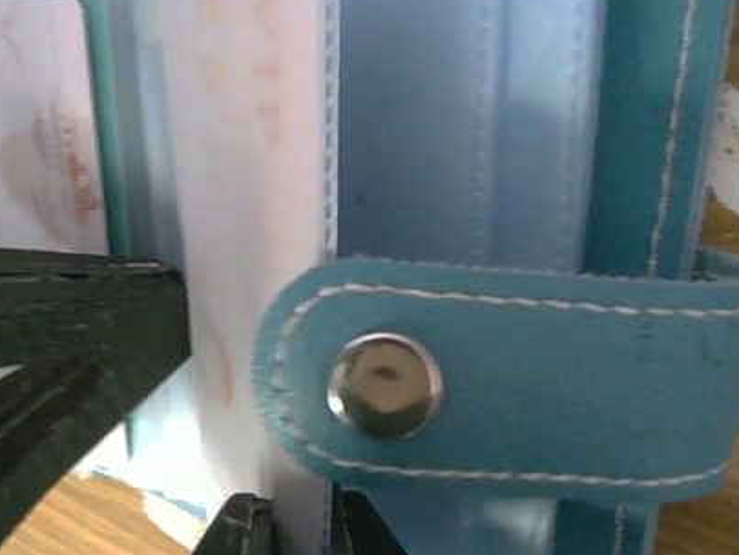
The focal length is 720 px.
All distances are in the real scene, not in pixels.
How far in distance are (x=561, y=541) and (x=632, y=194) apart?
0.04 metres

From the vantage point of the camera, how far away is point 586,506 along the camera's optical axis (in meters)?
0.09

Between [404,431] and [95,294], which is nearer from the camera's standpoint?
[404,431]

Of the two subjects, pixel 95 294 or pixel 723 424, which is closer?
pixel 723 424

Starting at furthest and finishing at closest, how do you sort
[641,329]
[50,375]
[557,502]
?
[50,375]
[557,502]
[641,329]

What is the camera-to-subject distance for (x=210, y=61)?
0.09 m

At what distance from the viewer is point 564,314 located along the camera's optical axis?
66mm

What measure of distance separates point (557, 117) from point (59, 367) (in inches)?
3.22

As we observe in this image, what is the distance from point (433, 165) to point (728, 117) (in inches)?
1.16

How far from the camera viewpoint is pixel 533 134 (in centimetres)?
7.4

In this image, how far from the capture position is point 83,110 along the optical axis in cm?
11.2

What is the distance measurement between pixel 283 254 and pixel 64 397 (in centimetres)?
5.0

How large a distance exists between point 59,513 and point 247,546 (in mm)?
116

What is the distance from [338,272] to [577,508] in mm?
43

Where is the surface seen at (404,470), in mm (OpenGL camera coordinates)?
(3, -19, -72)

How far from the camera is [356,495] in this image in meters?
0.09

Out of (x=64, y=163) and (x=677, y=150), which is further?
(x=64, y=163)

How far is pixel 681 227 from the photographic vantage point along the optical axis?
0.245 ft

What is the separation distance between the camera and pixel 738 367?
67 mm

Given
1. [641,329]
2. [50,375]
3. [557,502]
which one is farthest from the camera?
[50,375]

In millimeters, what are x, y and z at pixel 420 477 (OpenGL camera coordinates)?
(5, -20, -72)

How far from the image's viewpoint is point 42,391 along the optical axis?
108mm

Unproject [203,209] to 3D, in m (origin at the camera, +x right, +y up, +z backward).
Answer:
(-0.023, 0.009, -0.097)
